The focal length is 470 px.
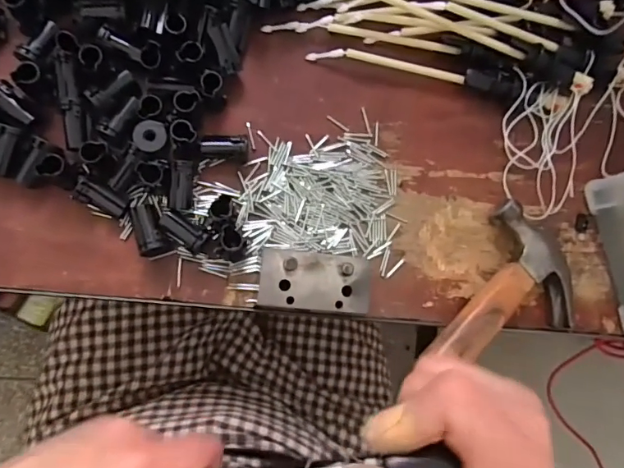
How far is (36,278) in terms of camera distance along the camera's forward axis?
1.105ft

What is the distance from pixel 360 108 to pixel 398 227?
0.339 feet

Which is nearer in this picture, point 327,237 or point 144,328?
point 327,237

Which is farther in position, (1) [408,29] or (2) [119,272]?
(1) [408,29]

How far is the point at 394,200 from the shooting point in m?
0.39

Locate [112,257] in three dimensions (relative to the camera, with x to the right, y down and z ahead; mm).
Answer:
(-147, 17, 348)

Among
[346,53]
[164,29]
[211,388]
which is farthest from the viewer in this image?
[211,388]

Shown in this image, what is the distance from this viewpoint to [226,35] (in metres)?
0.35

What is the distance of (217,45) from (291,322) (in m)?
0.28

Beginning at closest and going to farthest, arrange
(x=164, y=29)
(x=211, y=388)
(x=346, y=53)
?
(x=164, y=29), (x=346, y=53), (x=211, y=388)

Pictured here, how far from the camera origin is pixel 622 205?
38.4 centimetres

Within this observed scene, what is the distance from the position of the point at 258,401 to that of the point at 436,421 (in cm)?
30.7

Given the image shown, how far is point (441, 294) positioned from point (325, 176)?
0.14 meters

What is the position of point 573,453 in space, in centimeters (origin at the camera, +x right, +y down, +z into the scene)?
(31.0, 26.1, 56.1)

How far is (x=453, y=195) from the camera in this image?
39.9 cm

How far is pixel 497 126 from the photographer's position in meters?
0.41

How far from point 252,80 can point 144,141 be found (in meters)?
0.11

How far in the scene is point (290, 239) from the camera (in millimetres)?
369

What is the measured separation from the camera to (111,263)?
1.140ft

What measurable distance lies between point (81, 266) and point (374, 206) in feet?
0.74

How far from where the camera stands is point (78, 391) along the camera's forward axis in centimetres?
43.6

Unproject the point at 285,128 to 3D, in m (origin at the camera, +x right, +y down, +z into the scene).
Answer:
(-0.021, -0.085, 0.380)

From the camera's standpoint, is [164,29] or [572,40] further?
[572,40]
